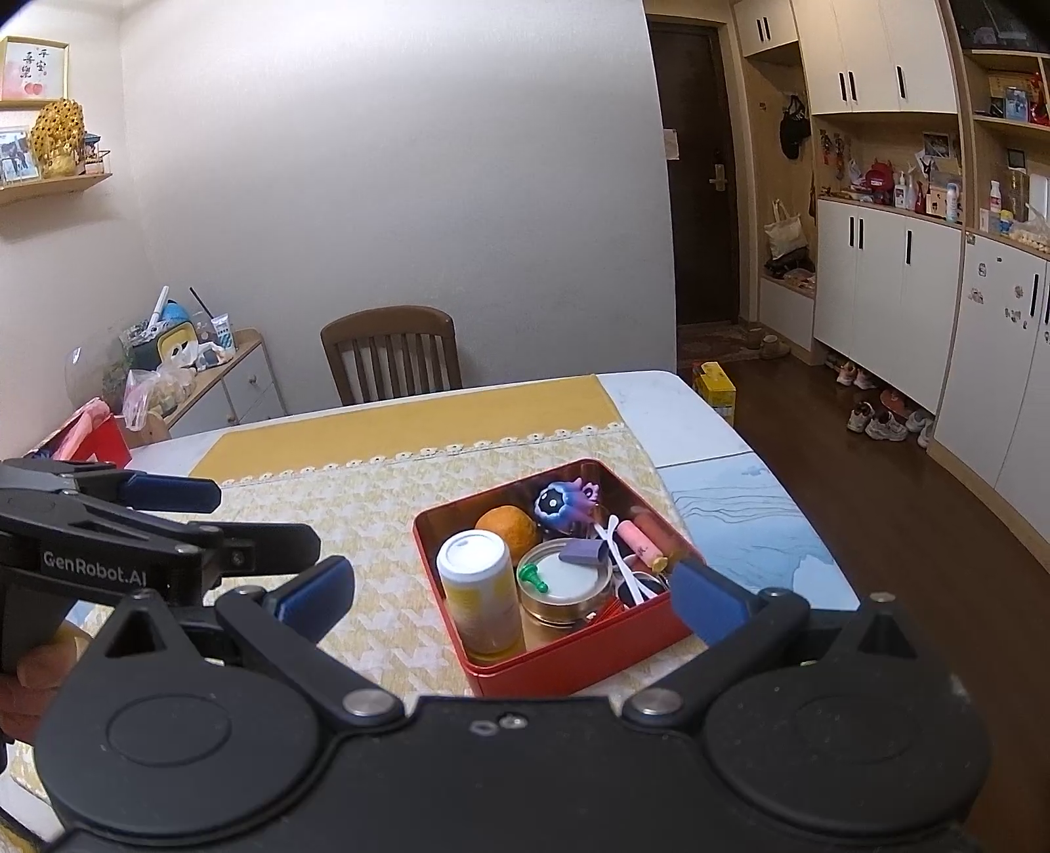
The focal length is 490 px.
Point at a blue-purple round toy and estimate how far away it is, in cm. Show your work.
Pixel: (563, 508)
Opposite edges: (539, 493), (595, 515)
Span in the image = √((595 - 539)² + (515 - 493)²) = 60 px
True span ≈ 5.3 cm
Distance = focal length × true span / span in the image = 490 × 5.3 / 60 = 43.3 cm
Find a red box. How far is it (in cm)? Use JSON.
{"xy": [614, 644], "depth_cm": 30.2}
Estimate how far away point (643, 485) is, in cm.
51.2
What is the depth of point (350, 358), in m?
1.419
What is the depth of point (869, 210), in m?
1.588
